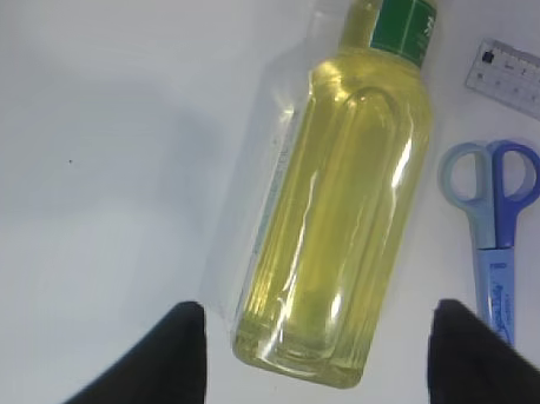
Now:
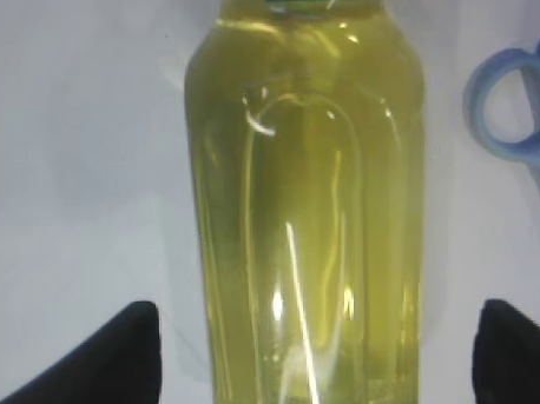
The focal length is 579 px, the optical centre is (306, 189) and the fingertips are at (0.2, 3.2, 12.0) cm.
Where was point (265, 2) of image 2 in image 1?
[366, 46]
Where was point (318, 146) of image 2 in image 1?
[371, 136]
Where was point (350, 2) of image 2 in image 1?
[408, 62]
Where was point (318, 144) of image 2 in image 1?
[372, 134]
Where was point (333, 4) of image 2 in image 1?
[399, 60]
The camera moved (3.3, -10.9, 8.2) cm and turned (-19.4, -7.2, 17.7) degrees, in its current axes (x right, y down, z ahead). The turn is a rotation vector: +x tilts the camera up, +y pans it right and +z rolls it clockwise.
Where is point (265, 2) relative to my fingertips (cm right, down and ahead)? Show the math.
Same point in image 1: (366, 46)
Lens distortion: small
Without the rotation = (366, 46) rotated by (19.4, 7.2, -17.7) degrees = (367, -220)
Parallax in y = -220 - 2 = -222 px
Pixels from centre = -220 - 189 = -409 px
Depth = (focal length * move down - pixels from centre * move ahead) / parallax = (579 * (-10.9) - (-409) * 8.2) / (-222) = (-6311.1 - (-3353.8)) / (-222) = -2957.3 / (-222) = 13.3 cm
Right of the camera = (x - centre x) * depth / focal length = (265 - 306) * 13.3 / 579 = -0.9 cm
Down from the camera = (y - centre y) * depth / focal length = (2 - 189) * 13.3 / 579 = -4.3 cm
From the fingertips = (right, down, depth) - fingertips = (-0.9, -4.3, 13.3) - (0.2, 3.2, 12.0) = (-1.1, -7.5, 1.3) cm
If I closed now, would that point be between the fingertips? no
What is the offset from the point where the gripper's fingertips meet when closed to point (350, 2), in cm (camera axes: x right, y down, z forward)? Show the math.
Same point in image 1: (408, 62)
Lens distortion: small
Without the rotation = (408, 62) rotated by (19.4, 7.2, -17.7) degrees = (421, -219)
Parallax in y = -219 - 2 = -221 px
Pixels from centre = -219 - 189 = -408 px
Depth = (focal length * move down - pixels from centre * move ahead) / parallax = (579 * (-10.9) - (-408) * 8.2) / (-221) = (-6311.1 - (-3345.6)) / (-221) = -2965.5 / (-221) = 13.4 cm
Right of the camera = (x - centre x) * depth / focal length = (350 - 306) * 13.4 / 579 = 1.0 cm
Down from the camera = (y - centre y) * depth / focal length = (2 - 189) * 13.4 / 579 = -4.3 cm
From the fingertips = (right, down, depth) - fingertips = (1.0, -4.3, 13.4) - (0.2, 3.2, 12.0) = (0.8, -7.5, 1.4) cm
If I closed now, would that point be between the fingertips? no
